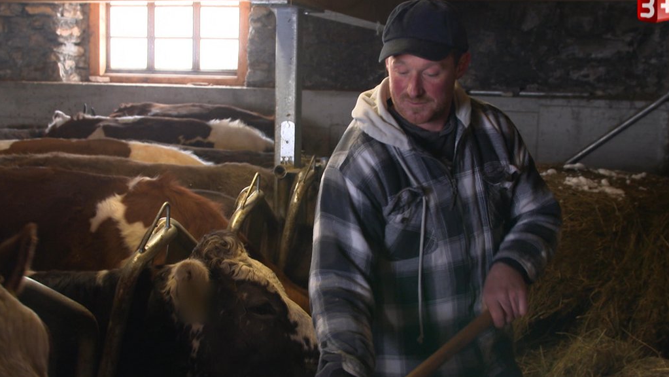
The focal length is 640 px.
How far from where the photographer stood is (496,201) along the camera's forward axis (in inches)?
60.5

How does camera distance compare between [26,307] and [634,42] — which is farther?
[634,42]

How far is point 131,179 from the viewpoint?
116 inches

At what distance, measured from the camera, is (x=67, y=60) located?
876 cm

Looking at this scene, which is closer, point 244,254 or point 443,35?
point 443,35

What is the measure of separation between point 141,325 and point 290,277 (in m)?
1.29

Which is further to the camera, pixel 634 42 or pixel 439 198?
pixel 634 42

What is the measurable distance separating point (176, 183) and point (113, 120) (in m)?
4.21

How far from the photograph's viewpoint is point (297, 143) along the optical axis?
3.26 metres

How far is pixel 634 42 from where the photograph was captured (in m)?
6.54

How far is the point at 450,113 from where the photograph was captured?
1551 mm

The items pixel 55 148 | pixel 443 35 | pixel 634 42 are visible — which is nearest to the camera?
pixel 443 35

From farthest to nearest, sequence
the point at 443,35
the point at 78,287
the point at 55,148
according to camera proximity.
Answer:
the point at 55,148
the point at 78,287
the point at 443,35

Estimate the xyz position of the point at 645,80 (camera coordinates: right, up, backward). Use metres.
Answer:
(3.14, 1.09, -6.56)

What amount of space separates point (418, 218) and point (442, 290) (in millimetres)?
169

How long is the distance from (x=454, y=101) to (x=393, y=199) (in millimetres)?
318

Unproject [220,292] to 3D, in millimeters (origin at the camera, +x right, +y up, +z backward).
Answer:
(-347, -316, -1947)

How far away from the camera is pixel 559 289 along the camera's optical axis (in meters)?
3.83

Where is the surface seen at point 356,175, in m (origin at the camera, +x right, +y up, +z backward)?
(0.05, 0.03, -1.42)

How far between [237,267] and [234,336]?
209 millimetres

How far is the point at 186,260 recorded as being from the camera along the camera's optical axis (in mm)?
1919

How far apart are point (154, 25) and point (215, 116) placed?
2.23 metres

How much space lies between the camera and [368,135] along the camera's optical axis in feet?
4.82
